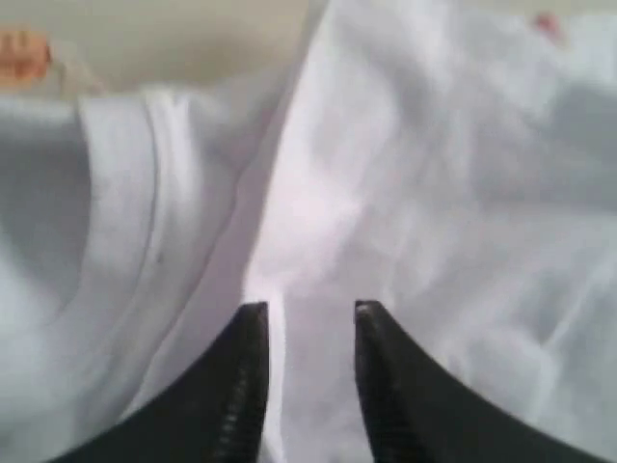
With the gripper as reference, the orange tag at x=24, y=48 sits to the left.
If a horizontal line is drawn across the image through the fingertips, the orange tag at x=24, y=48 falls above it.
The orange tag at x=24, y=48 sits 7.5 inches from the camera.
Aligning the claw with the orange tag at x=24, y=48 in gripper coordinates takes 4.5 inches to the left and 2.6 inches up.
